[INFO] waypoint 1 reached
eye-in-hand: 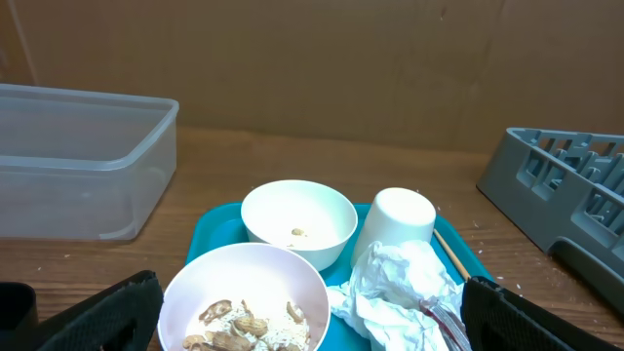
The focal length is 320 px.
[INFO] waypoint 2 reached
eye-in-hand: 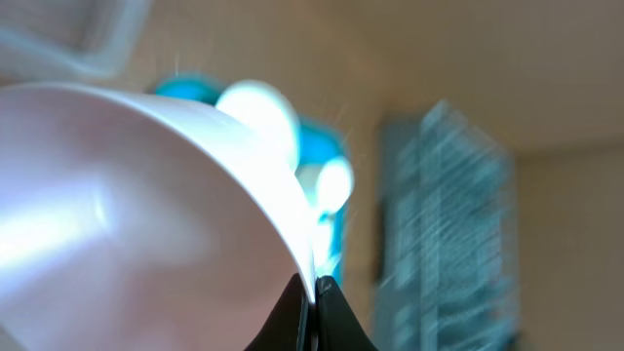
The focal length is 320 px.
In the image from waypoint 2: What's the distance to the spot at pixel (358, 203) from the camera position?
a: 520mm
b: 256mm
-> a
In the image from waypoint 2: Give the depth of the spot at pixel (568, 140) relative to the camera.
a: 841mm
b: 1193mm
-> a
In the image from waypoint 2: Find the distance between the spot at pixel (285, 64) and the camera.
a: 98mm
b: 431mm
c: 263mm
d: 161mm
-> b
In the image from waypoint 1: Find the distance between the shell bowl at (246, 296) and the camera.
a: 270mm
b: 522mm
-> a
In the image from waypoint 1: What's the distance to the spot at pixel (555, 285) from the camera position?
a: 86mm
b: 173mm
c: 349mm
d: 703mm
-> c
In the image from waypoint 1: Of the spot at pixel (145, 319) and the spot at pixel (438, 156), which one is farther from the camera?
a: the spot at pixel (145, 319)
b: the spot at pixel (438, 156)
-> b
